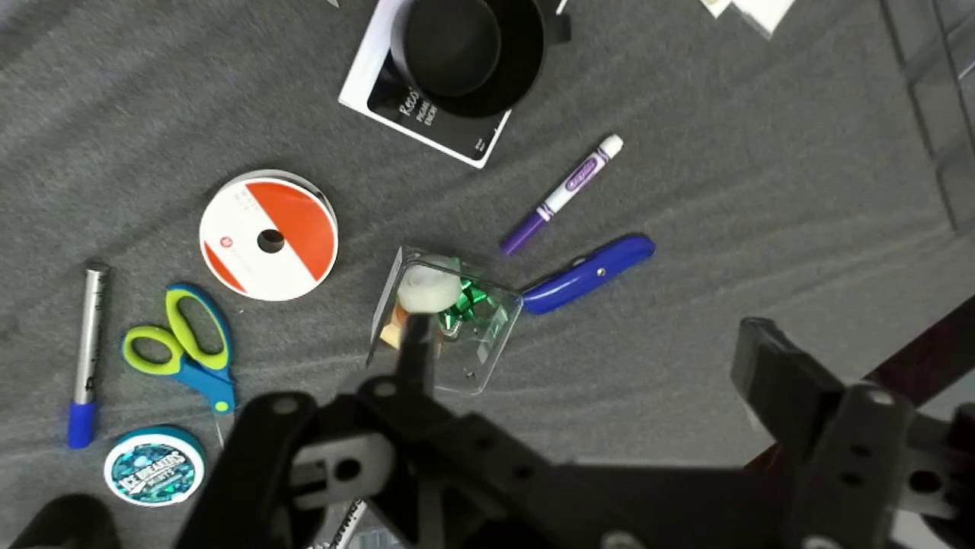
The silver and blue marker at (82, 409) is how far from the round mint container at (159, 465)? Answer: 0.079 m
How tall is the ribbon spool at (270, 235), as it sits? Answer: 0.025 m
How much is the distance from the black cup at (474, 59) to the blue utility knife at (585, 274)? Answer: 0.223 m
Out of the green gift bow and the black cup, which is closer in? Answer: The black cup
